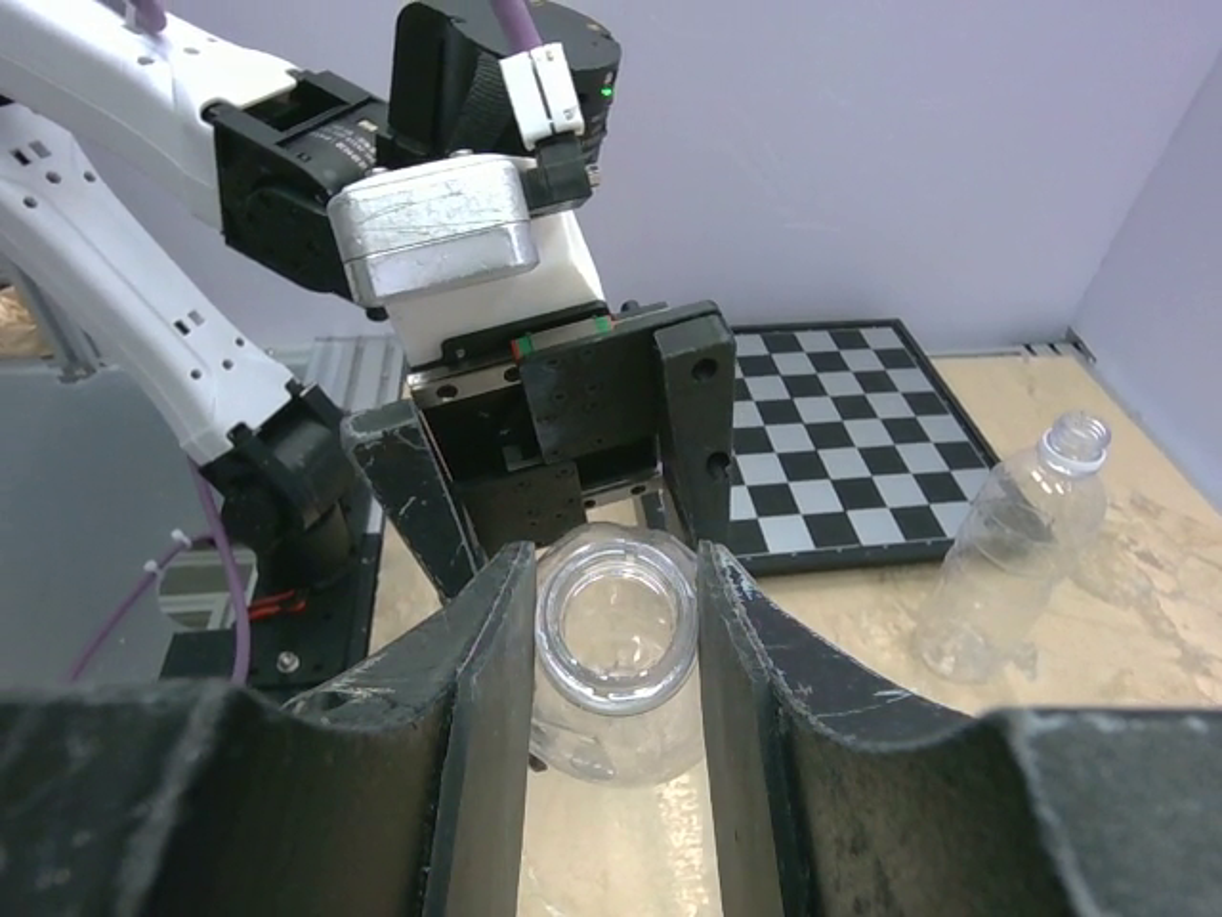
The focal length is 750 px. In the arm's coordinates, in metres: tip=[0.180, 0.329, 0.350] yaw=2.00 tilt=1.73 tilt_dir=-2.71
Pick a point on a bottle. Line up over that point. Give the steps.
Bottle: at (1037, 514)
Going straight down, the gripper lands at: (618, 560)
Error right in the image ≈ 0.233 m
Error up in the image ≈ 0.188 m
Image right, in the arm's axes = (cos(yaw), sin(yaw)) = (cos(2.00), sin(2.00)) = (-0.416, 0.909)
Image up, in the arm's axes = (-sin(yaw), cos(yaw)) = (-0.909, -0.416)
Move = error right * image right + error up * image up = 0.233 * (-0.416, 0.909) + 0.188 * (-0.909, -0.416) = (-0.268, 0.134) m
New position = tip + move = (0.180, 0.329) + (-0.268, 0.134) = (-0.088, 0.463) m
Distance to move = sqrt((-0.268)^2 + 0.134^2) = 0.300 m
Already lined up (within 0.02 m)? 0.300 >= 0.02, so no
